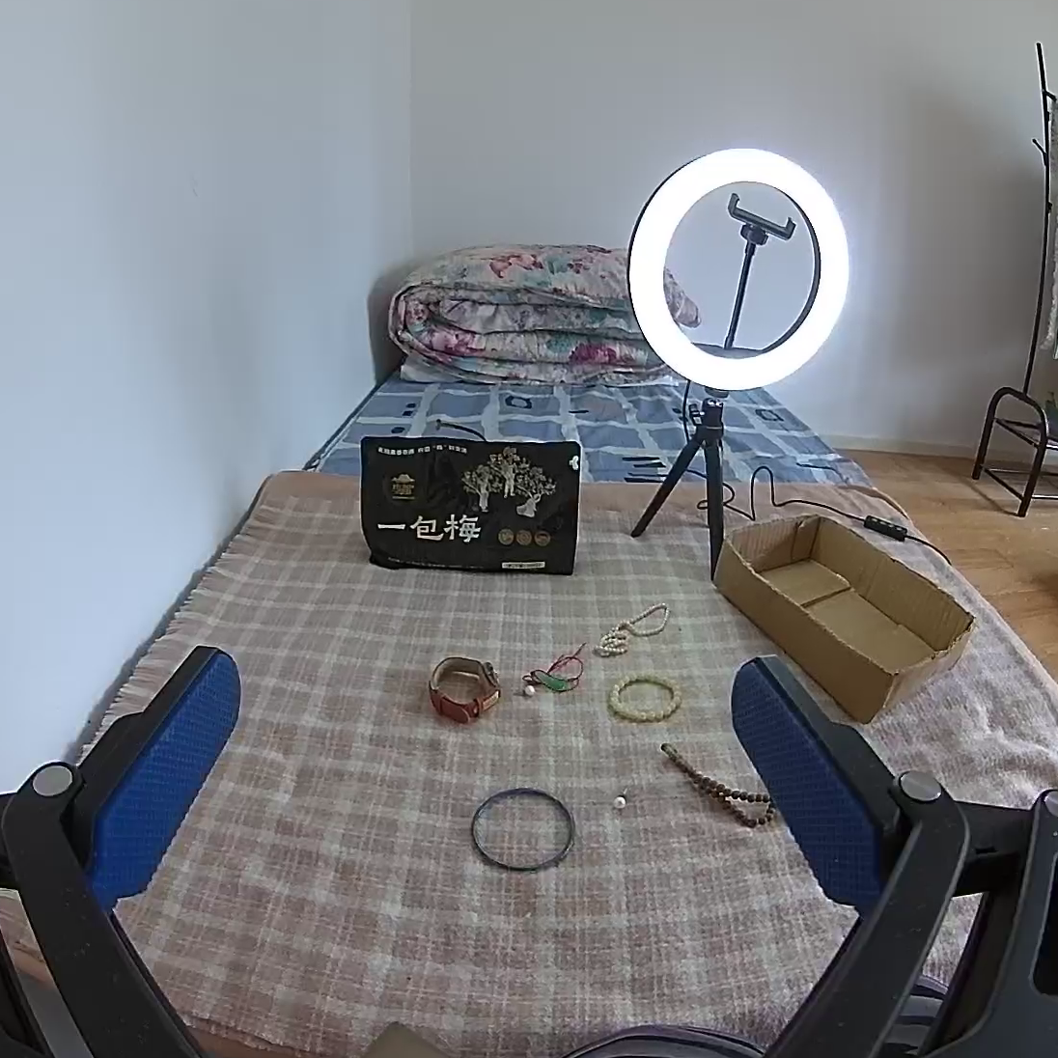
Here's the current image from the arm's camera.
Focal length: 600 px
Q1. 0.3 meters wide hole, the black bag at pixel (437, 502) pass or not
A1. Yes.

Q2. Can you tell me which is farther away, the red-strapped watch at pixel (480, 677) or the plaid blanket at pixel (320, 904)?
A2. The red-strapped watch.

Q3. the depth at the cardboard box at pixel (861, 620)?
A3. 0.540 meters.

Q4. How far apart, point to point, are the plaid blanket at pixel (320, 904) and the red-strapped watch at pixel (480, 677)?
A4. 0.238 meters.

